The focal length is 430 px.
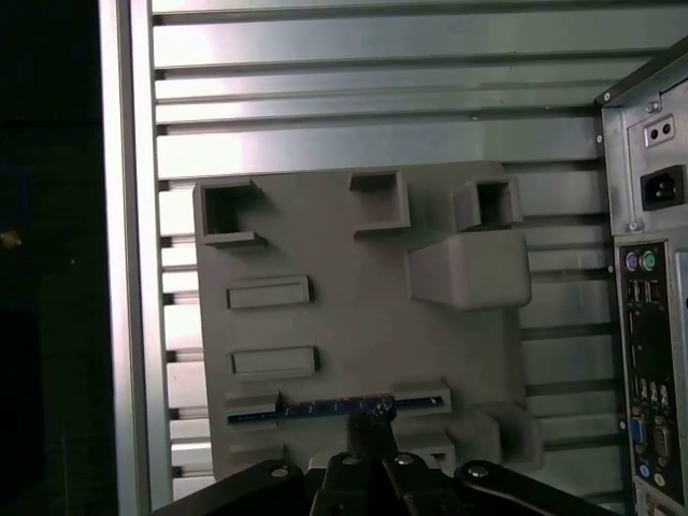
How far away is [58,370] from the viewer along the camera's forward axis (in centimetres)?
108.1

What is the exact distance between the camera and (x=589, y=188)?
30.5cm

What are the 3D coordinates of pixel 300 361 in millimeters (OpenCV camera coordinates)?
(-27, 64, 279)

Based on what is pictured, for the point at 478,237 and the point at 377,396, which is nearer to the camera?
the point at 478,237

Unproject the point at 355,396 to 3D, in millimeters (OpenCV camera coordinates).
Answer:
(9, 90, 288)

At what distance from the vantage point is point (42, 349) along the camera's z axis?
108.5 centimetres

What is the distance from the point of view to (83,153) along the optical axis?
1.100 m

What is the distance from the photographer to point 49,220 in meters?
1.097

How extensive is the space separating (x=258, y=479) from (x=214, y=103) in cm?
26.8

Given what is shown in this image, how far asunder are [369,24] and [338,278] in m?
0.185

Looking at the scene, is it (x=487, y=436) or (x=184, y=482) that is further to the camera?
(x=184, y=482)

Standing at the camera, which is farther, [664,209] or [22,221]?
[22,221]

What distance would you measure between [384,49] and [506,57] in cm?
9.0

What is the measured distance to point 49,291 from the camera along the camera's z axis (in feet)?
3.581

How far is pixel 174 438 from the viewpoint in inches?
11.50

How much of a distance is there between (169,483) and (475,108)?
340 millimetres

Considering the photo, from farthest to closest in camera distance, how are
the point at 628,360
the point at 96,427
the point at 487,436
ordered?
the point at 96,427 > the point at 628,360 > the point at 487,436

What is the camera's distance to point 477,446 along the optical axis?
282 mm

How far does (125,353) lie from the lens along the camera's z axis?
29.3 centimetres

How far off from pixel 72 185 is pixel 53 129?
157mm

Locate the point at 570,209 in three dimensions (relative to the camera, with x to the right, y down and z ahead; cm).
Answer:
(16.4, -3.9, 30.4)

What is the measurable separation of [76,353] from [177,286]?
0.993m

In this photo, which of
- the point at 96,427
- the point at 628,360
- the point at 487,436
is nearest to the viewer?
the point at 487,436
